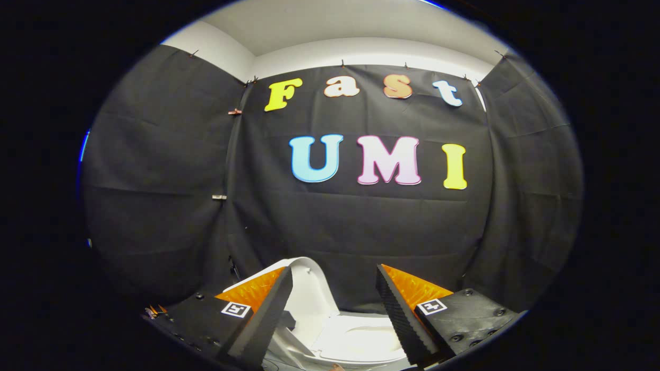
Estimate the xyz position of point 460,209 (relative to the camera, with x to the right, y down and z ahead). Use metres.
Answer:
(0.757, 0.149, 0.802)

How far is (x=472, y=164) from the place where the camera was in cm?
82.2

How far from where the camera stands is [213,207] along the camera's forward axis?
0.995 metres

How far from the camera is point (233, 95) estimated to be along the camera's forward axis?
123.5 cm

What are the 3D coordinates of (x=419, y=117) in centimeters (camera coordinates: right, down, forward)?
(58.4, -52.7, 96.7)

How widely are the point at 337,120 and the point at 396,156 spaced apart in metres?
0.466

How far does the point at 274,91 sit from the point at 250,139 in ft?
1.873

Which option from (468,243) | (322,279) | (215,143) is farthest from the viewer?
(215,143)

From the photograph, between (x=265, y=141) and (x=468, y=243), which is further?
(x=265, y=141)

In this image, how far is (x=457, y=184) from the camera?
829mm

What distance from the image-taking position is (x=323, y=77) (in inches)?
47.04

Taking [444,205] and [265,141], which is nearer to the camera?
[444,205]

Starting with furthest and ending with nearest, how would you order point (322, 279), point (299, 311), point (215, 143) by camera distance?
point (215, 143)
point (322, 279)
point (299, 311)

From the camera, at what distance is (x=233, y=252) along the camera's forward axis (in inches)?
41.40

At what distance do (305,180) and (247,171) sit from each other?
0.454 m

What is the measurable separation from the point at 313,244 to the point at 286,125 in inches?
36.20

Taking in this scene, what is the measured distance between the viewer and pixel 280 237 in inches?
39.62

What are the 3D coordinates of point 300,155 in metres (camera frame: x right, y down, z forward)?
(-0.184, -0.211, 1.051)

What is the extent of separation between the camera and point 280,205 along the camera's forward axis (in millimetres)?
1012

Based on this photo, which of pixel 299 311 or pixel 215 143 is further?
pixel 215 143

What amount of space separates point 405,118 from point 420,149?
271 millimetres

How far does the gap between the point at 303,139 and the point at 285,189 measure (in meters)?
0.384

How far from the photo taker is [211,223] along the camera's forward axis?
37.87 inches
